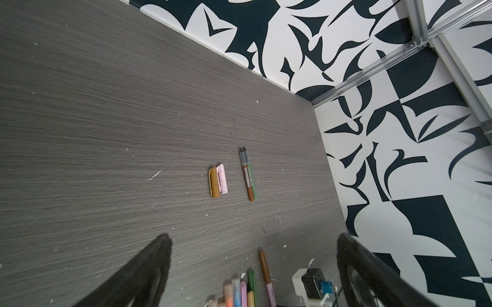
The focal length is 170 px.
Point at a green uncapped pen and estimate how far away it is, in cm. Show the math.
Position in the image: (254, 183)
Opposite edges: (244, 147), (256, 198)
Size in pixels = sqrt((256 - 244)^2 + (198 - 147)^2) = 52 px
Physical size ≈ 12.1 cm
Depth = focal length * physical size / size in pixels = 170 * 12.1 / 52 = 39.6 cm
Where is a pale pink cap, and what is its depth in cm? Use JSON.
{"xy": [222, 179], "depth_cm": 35.9}
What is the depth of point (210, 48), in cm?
51.3
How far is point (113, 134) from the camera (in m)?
0.269
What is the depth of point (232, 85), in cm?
49.6
